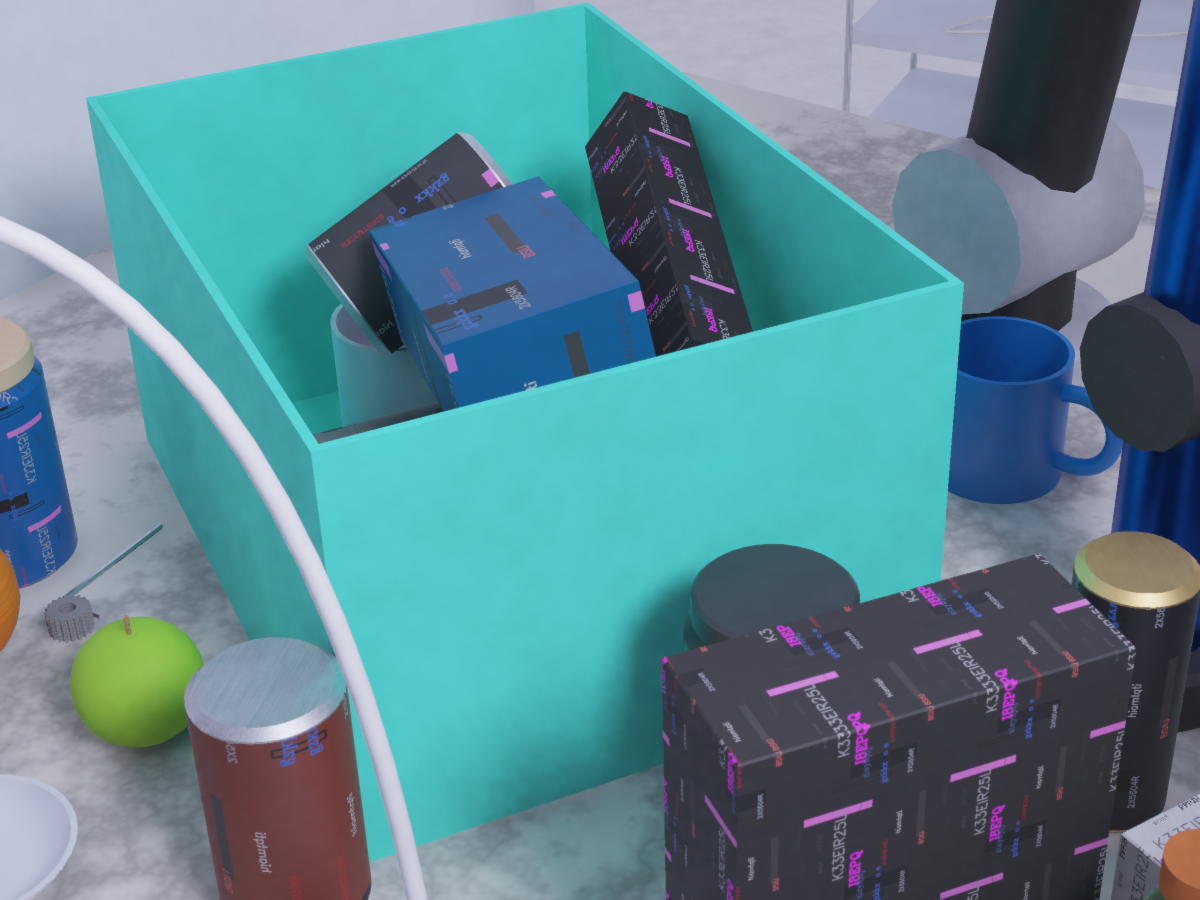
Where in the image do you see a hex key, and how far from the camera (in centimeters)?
[112, 564], 109.5 centimeters

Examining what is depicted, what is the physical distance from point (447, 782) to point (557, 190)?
1.521 feet

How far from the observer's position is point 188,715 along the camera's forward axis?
0.806 metres

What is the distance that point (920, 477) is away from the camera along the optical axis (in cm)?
92.7

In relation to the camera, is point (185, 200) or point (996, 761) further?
point (185, 200)

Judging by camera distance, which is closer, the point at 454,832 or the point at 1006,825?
the point at 1006,825

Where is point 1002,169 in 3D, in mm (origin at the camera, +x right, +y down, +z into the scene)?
(229, -160, 1140)

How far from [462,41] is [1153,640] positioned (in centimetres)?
55.0

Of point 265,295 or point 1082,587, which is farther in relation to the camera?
point 265,295

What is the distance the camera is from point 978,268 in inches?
45.98

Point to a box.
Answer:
(665, 224)

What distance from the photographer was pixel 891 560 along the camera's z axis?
946 mm

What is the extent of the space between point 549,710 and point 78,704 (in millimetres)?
228

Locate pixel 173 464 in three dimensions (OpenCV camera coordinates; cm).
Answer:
(-24.1, 0.8, 113.1)

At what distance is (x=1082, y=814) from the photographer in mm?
728

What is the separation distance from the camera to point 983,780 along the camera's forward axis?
697mm

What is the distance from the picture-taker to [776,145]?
1.008 metres

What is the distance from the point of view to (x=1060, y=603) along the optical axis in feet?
2.341

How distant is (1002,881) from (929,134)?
3.009 feet
